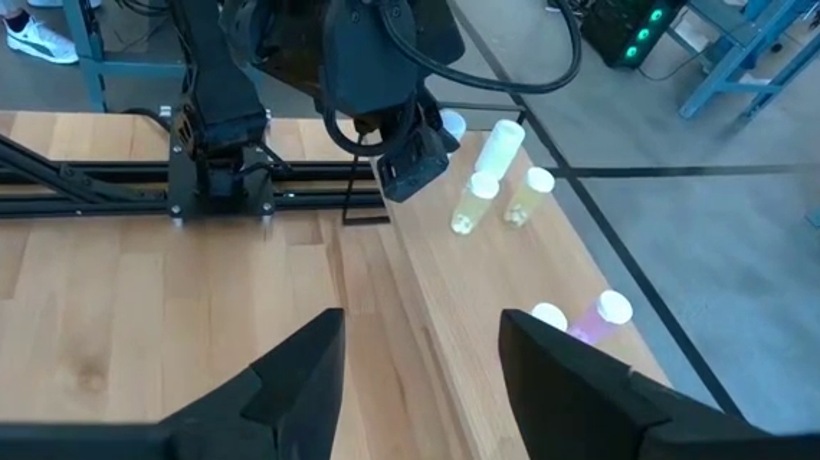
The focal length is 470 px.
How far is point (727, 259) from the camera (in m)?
2.14
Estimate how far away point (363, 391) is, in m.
0.49
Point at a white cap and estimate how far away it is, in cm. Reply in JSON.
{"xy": [615, 308], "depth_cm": 35.9}
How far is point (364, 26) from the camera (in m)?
0.25
